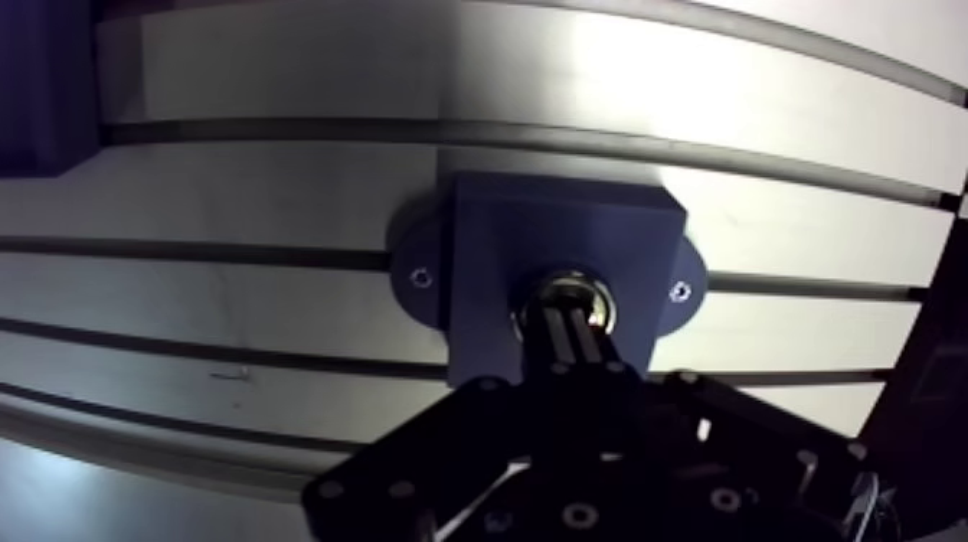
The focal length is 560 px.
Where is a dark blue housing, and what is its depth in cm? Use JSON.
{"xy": [562, 231], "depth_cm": 17.0}
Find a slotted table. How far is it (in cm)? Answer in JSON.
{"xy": [260, 304], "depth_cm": 21.5}
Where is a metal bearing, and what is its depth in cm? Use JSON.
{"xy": [594, 287], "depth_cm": 17.5}
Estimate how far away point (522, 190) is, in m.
0.172
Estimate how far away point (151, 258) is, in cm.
20.7
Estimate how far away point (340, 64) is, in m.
0.170
